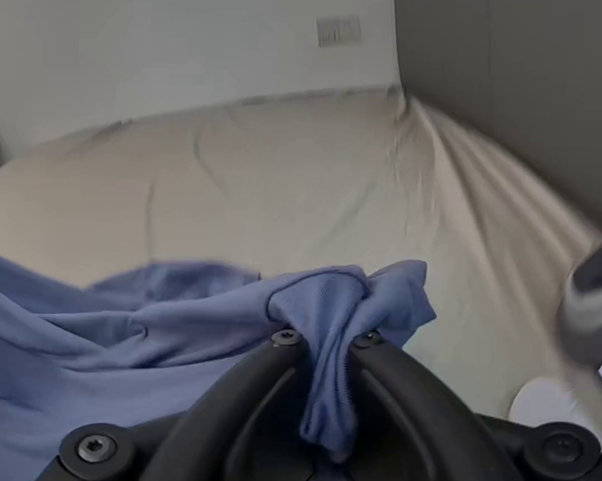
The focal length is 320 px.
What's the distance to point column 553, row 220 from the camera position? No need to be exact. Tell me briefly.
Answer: Measured from the camera, point column 553, row 220 is 38 centimeters away.
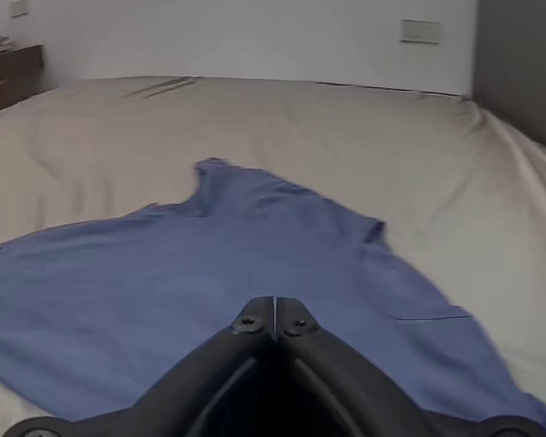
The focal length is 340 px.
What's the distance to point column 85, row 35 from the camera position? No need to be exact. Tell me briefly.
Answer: Measured from the camera, point column 85, row 35 is 143 centimeters away.
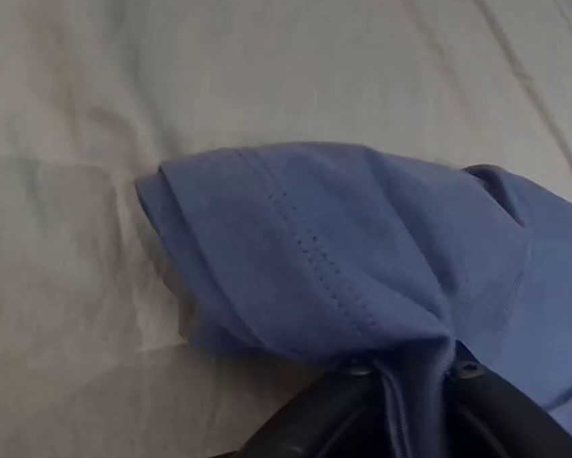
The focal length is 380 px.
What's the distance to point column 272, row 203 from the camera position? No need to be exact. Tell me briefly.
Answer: Measured from the camera, point column 272, row 203 is 9 centimeters away.
